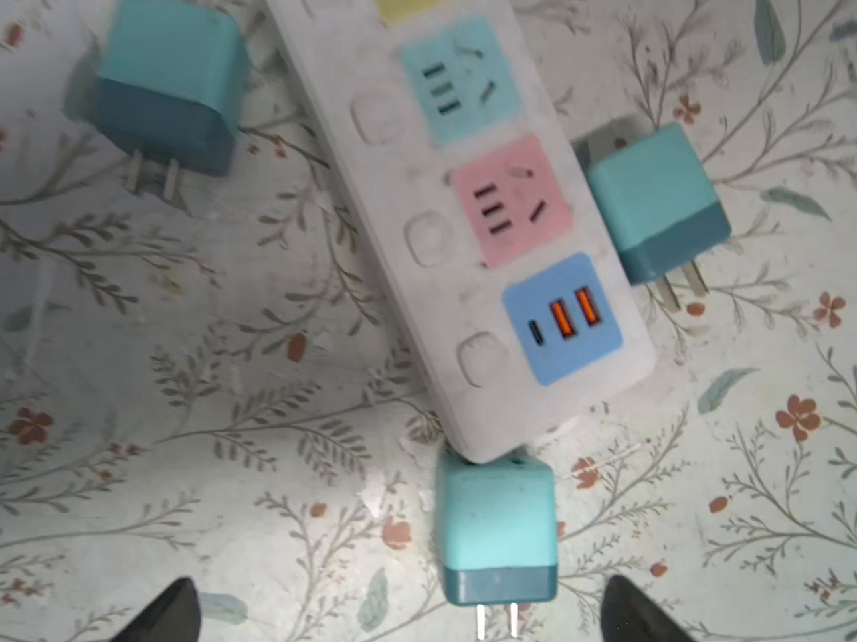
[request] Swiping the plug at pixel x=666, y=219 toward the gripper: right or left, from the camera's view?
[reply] Left.
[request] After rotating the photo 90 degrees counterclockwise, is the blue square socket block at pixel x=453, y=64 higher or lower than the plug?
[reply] Lower.
